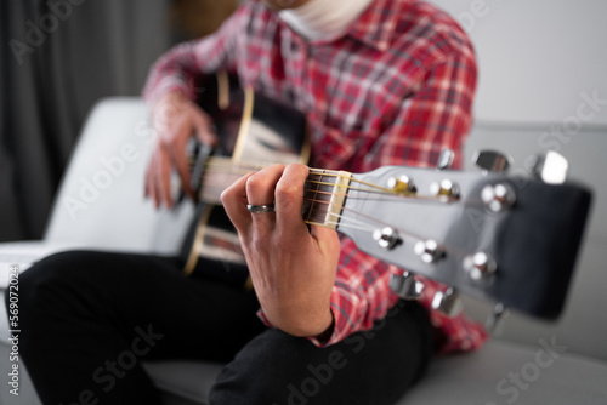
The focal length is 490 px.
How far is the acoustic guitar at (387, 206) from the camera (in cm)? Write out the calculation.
Endpoints: (192, 177), (577, 255)
Actual span ≈ 32.0 cm
Span in the image = sqrt((577 - 192)^2 + (255 - 177)^2) = 393 px
Depth = focal length * actual span / span in the image = 490 * 32.0 / 393 = 39.9 cm
